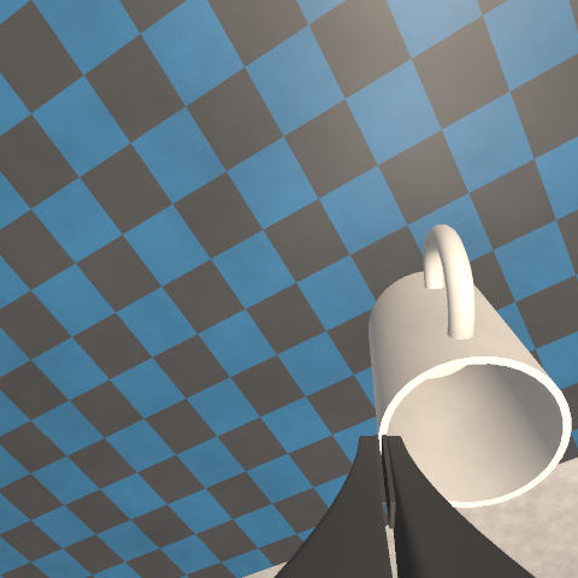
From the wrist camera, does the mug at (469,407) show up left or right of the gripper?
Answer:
Right.
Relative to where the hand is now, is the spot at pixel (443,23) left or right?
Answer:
Right.
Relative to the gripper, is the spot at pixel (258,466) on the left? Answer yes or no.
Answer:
Yes.
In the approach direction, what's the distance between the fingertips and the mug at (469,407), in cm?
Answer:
7.9 cm.
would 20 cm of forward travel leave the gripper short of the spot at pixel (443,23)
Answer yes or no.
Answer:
No.
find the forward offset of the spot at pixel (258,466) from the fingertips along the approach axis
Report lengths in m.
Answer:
0.118 m.
